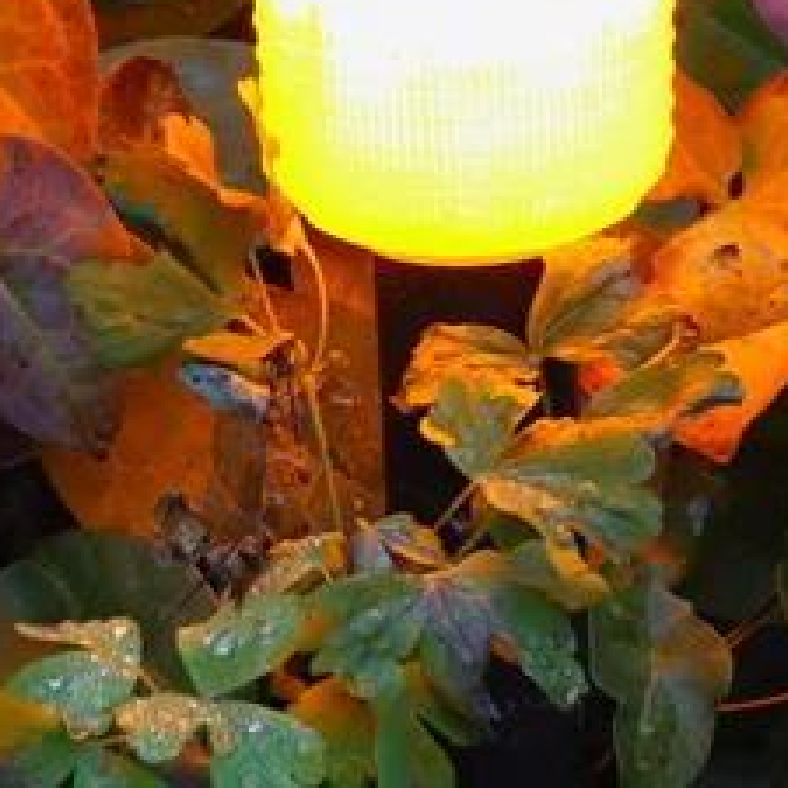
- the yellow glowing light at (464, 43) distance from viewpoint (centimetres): 55.6
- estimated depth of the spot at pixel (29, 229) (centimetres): 59.5
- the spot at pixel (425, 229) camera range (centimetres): 56.8
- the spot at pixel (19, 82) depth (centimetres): 60.8
